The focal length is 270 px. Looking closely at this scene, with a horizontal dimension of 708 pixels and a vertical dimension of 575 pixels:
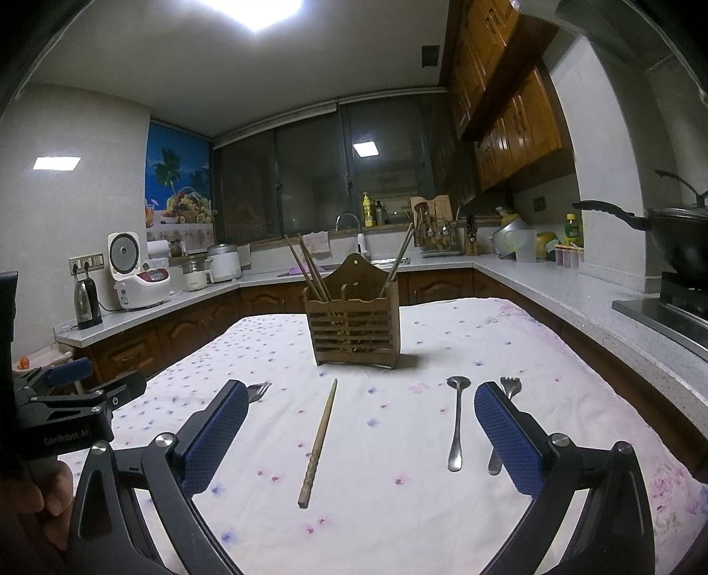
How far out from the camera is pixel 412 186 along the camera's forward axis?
1.988 metres

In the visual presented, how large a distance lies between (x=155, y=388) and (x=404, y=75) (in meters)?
2.386

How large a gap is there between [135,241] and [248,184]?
1.328 meters

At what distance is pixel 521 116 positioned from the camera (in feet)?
2.820

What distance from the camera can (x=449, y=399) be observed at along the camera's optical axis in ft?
1.052

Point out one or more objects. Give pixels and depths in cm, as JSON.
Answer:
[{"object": "chopstick", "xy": [319, 442], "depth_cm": 26.8}]

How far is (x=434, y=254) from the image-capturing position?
5.799ft

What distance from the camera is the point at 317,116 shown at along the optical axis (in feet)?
6.576

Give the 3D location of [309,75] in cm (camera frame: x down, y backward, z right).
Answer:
(-170.2, -147.5, -37.1)

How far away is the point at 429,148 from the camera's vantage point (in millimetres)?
1886

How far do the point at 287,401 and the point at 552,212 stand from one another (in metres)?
1.650

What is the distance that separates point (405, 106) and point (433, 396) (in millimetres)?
2364

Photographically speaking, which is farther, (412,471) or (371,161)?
(371,161)

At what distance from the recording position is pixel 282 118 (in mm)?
2001

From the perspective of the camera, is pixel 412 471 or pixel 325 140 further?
pixel 325 140

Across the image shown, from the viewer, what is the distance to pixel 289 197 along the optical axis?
87.09 inches

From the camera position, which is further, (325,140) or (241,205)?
(241,205)

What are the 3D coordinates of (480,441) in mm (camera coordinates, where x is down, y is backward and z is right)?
(141, -234, 124)
